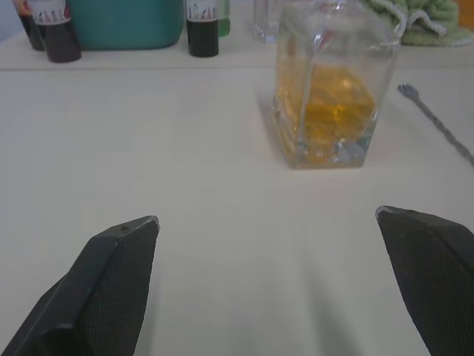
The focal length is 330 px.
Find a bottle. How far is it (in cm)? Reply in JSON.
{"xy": [51, 12], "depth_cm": 34.3}
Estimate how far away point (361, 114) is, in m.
0.204
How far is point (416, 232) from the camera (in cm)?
8.0
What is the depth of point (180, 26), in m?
0.416
